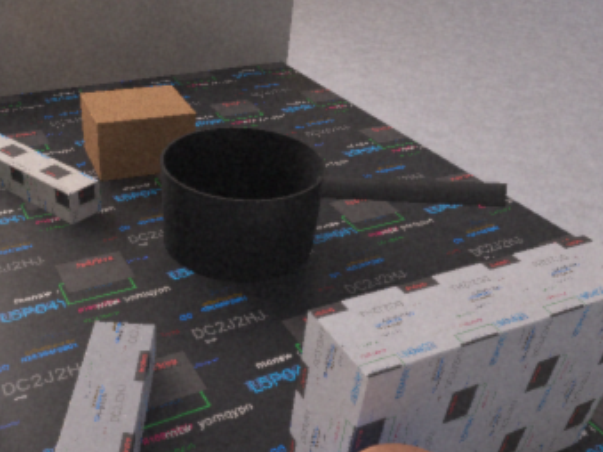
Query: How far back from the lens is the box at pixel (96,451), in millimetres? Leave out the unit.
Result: 407
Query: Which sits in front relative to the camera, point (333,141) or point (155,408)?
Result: point (155,408)
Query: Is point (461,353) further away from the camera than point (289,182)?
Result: No
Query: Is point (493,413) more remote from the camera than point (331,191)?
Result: No
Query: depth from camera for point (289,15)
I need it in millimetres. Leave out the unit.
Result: 1213
